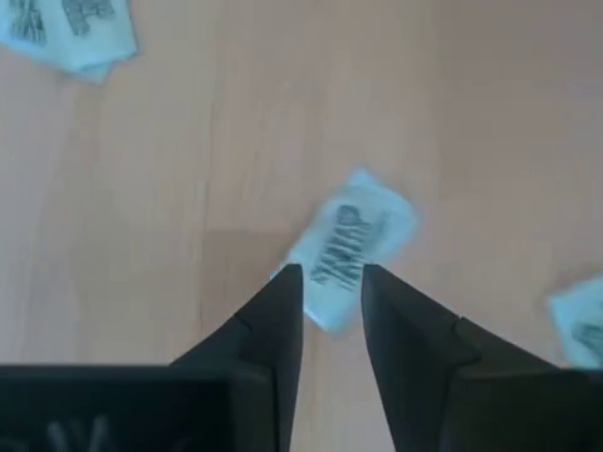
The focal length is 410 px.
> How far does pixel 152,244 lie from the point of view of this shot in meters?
Pixel 152,244 sits about 0.159 m away.
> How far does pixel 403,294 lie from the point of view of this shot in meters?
Pixel 403,294 sits about 0.090 m away.
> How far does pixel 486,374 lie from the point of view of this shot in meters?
Pixel 486,374 sits about 0.057 m away.
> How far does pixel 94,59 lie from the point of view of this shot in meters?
Pixel 94,59 sits about 0.165 m away.
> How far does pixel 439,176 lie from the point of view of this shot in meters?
Pixel 439,176 sits about 0.164 m away.
